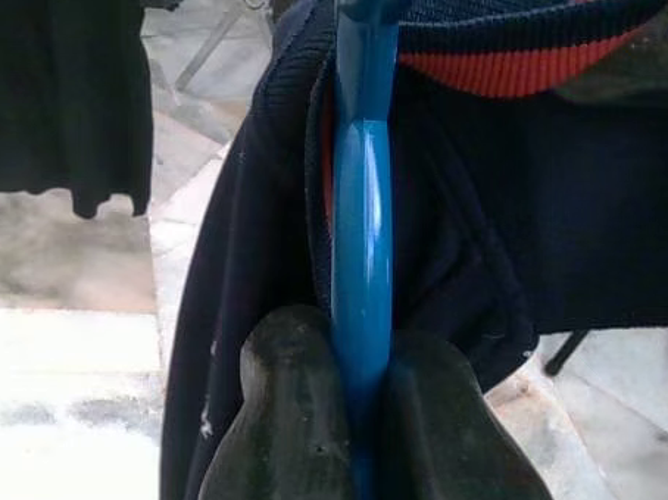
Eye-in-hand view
- From where this photo was taken, how far away is the spot at column 573, row 24?
A) 2.7 cm
B) 9.6 cm
C) 5.1 cm
- B) 9.6 cm
- From where this photo was taken, how far away is the spot at column 436, row 144?
A) 29.6 cm
B) 47.9 cm
C) 11.3 cm
D) 18.3 cm
- C) 11.3 cm
- From where this photo was taken, how far away is the spot at column 86, row 419?
A) 283.5 cm
B) 83.6 cm
C) 153.9 cm
D) 522.2 cm
- B) 83.6 cm
- From where this photo was taken, how far away is the spot at column 125, row 465?
A) 80.2 cm
B) 19.7 cm
C) 161.8 cm
D) 39.8 cm
- A) 80.2 cm
- From where this photo was taken, how far away is the spot at column 40, row 271?
A) 146.0 cm
B) 100.2 cm
- B) 100.2 cm
- From where this photo was taken, how far away is the spot at column 486, row 353?
A) 12.8 cm
B) 7.9 cm
- A) 12.8 cm
- Please verify whether the lens is less than 5 cm from the spot at column 537, row 484.
A) No
B) Yes
- A) No
- how far between the spot at column 40, row 271 and the spot at column 86, row 419
A) 6.6 cm
B) 3.1 cm
C) 14.2 cm
D) 30.7 cm
- D) 30.7 cm
